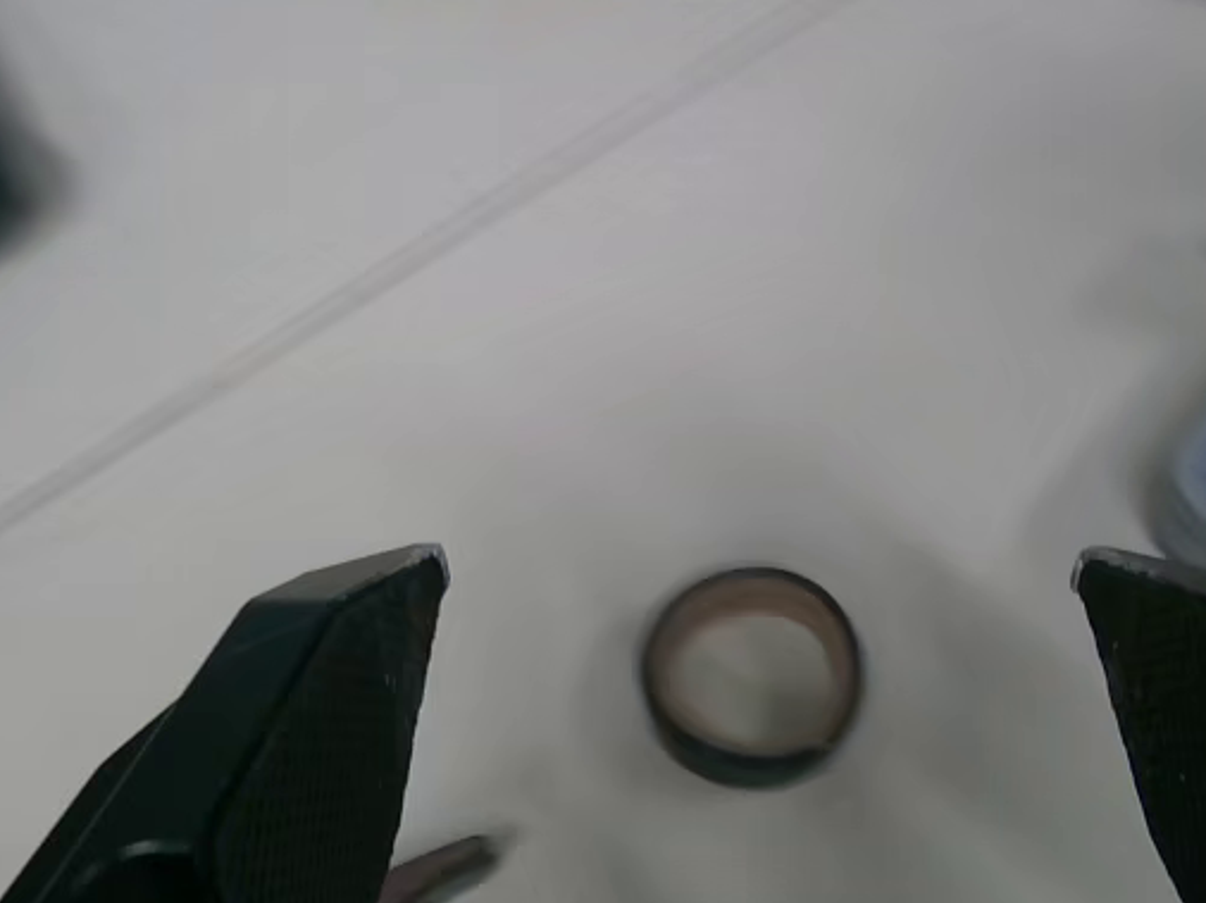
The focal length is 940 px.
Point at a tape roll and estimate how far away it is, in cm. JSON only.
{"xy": [751, 592], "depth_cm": 18.6}
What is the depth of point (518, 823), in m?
0.162
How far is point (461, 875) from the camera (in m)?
0.158
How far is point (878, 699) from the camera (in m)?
0.171
